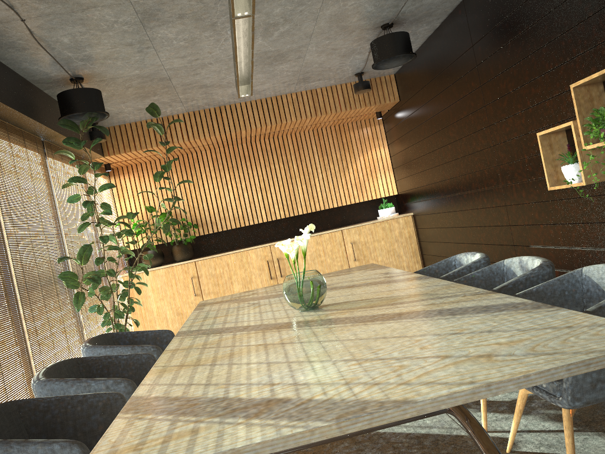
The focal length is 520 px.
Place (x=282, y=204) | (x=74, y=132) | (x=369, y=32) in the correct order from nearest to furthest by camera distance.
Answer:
(x=369, y=32) < (x=74, y=132) < (x=282, y=204)

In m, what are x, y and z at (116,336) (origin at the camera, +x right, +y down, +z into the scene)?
(-1.57, 0.92, 4.41)

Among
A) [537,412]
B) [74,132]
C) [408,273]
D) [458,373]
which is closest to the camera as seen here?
[458,373]

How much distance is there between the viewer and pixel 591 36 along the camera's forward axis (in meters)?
3.88

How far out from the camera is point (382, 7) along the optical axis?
5.42 metres

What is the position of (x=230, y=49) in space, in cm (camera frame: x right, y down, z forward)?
(-79, -193, 569)

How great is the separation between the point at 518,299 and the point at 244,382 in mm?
1339

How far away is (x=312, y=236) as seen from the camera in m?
8.67

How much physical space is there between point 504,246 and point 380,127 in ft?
13.7

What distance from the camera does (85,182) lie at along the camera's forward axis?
5792 millimetres

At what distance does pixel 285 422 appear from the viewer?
5.05 ft

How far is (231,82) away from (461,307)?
5.21 meters

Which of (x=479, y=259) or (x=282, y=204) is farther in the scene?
(x=282, y=204)

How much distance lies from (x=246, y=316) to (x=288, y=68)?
413 centimetres

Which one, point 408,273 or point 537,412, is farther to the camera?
point 408,273

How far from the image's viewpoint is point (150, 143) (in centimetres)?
790

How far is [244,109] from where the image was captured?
8055 millimetres

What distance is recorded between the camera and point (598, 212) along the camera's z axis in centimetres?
421

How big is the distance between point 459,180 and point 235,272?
151 inches

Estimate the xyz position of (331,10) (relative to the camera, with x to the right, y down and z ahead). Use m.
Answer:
(0.29, -2.15, 5.21)

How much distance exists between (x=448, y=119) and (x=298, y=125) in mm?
2701

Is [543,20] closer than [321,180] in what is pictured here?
Yes

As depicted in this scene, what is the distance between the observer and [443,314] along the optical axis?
249 cm
